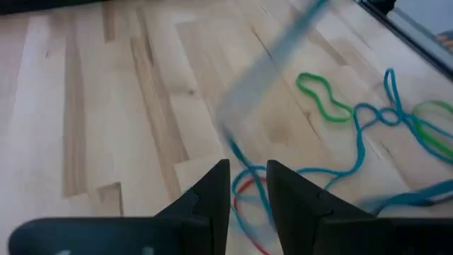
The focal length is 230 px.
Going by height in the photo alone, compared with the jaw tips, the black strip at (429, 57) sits higher.
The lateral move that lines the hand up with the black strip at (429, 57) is 23.6 cm to the right.
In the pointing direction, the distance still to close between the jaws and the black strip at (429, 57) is 19.6 cm.
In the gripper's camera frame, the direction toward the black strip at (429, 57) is up.
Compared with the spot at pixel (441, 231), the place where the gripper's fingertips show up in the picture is higher.
